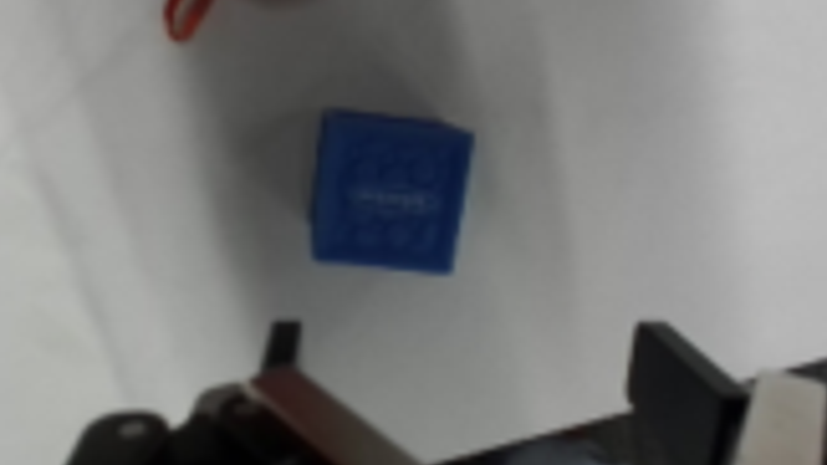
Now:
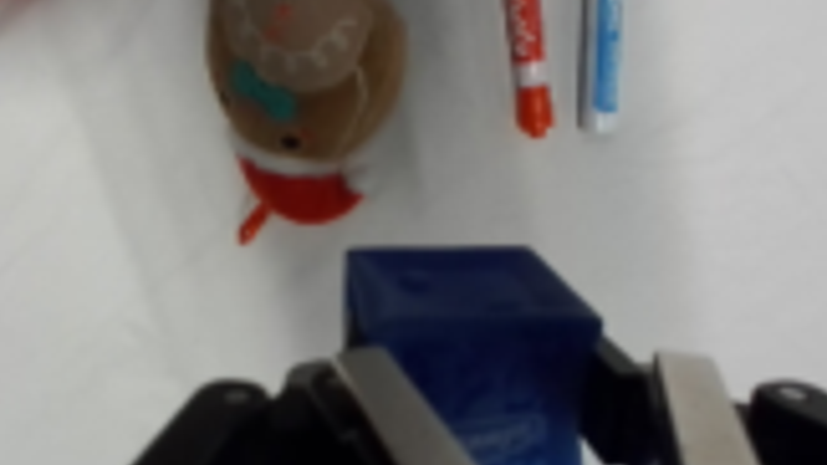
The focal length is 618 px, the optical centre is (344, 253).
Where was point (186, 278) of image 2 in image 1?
[97, 98]
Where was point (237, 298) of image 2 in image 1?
[171, 130]
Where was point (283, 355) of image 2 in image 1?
[238, 215]
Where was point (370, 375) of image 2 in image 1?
on the gripper
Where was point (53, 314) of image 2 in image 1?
out of view
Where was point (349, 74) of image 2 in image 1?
out of view
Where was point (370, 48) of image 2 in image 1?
out of view
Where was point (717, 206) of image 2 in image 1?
out of view
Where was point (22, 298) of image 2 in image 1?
out of view
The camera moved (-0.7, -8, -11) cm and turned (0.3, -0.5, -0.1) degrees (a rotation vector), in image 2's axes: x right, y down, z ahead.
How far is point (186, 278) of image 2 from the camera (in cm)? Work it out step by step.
Same point in image 1: (97, 98)
Lens distortion: small
Corrected for the turn = (97, 98) rotated by (-0.3, 0.5, 0.1) degrees = (104, 102)
Parallax in y = 102 - 278 = -176 px
Pixels from centre = 102 - 253 = -151 px
Depth = (focal length · move down - pixels from centre · move ahead) / parallax = (618 · (-8) - (-151) · (-11)) / (-176) = (-4944 - 1661) / (-176) = -6605 / (-176) = 37.5 cm
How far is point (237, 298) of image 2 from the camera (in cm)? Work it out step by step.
Same point in image 1: (171, 130)
Lens distortion: small
Corrected for the turn = (171, 130) rotated by (-0.3, 0.5, 0.1) degrees = (177, 133)
Parallax in y = 133 - 298 = -165 px
Pixels from centre = 133 - 253 = -120 px
Depth = (focal length · move down - pixels from centre · move ahead) / parallax = (618 · (-8) - (-120) · (-11)) / (-165) = (-4944 - 1320) / (-165) = -6264 / (-165) = 38.0 cm
